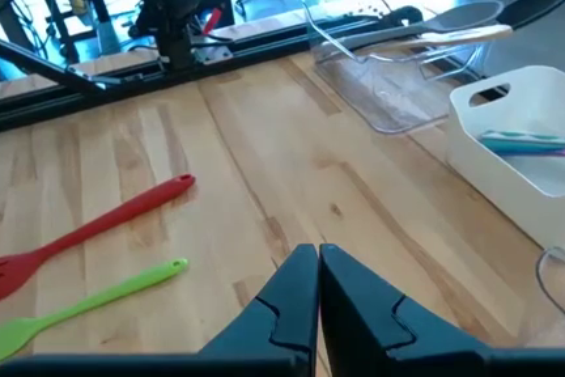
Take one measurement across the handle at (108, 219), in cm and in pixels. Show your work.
True size ≈ 17.9 cm
Edges: (40, 254), (193, 177)
Size in pixels = √((193 − 40)² + (254 − 177)²) = 171 px
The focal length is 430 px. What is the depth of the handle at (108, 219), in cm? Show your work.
Distance = focal length × true size ÷ size in pixels = 430 × 17.9 ÷ 171 = 45.0 cm
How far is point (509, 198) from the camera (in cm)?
40.8
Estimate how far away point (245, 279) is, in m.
0.398
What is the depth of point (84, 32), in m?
2.587
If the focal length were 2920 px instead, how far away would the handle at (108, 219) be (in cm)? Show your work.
Distance = focal length × true size ÷ size in pixels = 2920 × 17.9 ÷ 171 = 305.7 cm
